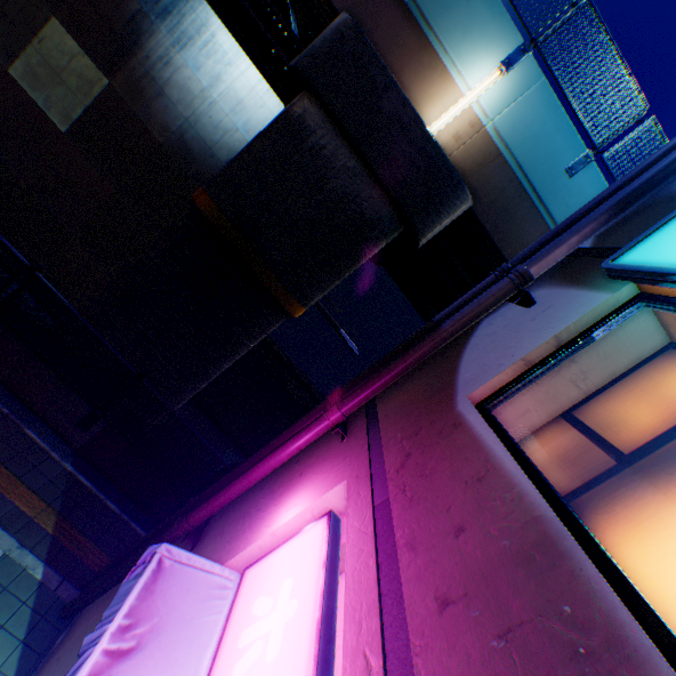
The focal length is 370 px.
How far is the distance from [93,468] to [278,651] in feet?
22.1

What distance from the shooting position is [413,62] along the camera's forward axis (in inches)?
296

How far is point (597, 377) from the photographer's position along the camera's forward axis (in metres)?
3.14

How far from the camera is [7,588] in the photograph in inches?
207

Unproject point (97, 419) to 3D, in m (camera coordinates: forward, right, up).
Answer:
(7.20, -4.66, -1.60)

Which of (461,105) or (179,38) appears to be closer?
(461,105)

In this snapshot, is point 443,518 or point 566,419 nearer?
point 443,518

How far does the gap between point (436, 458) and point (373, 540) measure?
758mm

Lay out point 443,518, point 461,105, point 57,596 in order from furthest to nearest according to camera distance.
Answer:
point 461,105 → point 57,596 → point 443,518

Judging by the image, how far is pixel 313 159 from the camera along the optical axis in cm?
734

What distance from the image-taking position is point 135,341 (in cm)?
847

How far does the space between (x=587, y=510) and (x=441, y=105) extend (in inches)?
317

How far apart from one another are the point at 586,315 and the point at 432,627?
2.62 meters

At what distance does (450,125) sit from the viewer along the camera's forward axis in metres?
7.76

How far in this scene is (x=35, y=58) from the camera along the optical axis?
51.9 feet

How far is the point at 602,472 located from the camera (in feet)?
8.10

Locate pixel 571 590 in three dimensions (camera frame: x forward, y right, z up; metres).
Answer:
(1.45, 0.96, -1.05)

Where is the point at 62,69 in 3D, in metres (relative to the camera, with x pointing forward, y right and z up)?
(15.87, -11.47, 11.17)

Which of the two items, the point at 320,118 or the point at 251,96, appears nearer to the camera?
the point at 320,118

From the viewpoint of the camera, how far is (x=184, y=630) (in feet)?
10.5

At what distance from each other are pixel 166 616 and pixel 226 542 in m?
0.94

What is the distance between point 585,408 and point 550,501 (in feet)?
4.74

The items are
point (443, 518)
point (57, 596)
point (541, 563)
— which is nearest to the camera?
point (541, 563)
